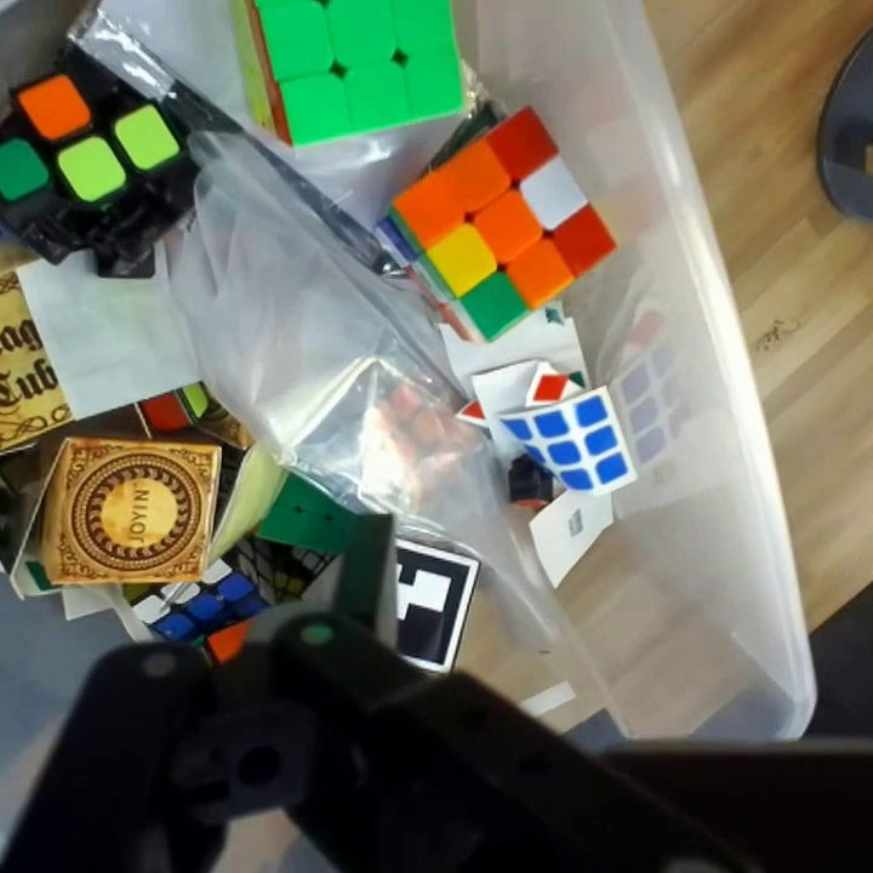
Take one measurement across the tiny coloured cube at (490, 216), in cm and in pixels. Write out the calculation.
Real size: about 5.7 cm
Edges: (450, 158), (549, 301)
Size in pixels = sqrt((549 - 450)^2 + (301 - 158)^2) = 174 px
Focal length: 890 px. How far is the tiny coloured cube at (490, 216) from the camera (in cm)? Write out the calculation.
Depth = focal length * real size / size in pixels = 890 * 5.7 / 174 = 29.2 cm
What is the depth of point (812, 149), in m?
0.594
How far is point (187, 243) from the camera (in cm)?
29.5
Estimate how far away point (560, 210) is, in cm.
29.6
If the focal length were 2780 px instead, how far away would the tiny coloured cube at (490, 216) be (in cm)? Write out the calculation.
Depth = focal length * real size / size in pixels = 2780 * 5.7 / 174 = 91.1 cm
